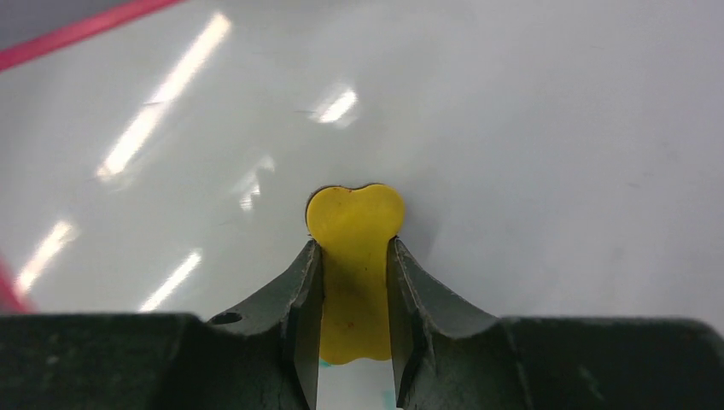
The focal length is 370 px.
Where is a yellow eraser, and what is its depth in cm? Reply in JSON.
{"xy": [355, 217], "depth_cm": 13.4}
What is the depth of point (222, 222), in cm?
14.8
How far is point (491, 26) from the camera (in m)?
0.15
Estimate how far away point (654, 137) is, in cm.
17.2
